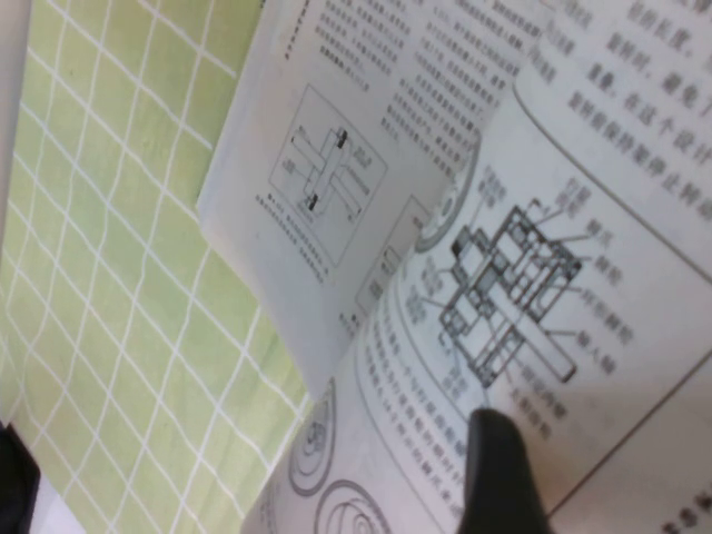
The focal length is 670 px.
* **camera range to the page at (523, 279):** 126 mm
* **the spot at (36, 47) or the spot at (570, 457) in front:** the spot at (570, 457)
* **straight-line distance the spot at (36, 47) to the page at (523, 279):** 383 mm
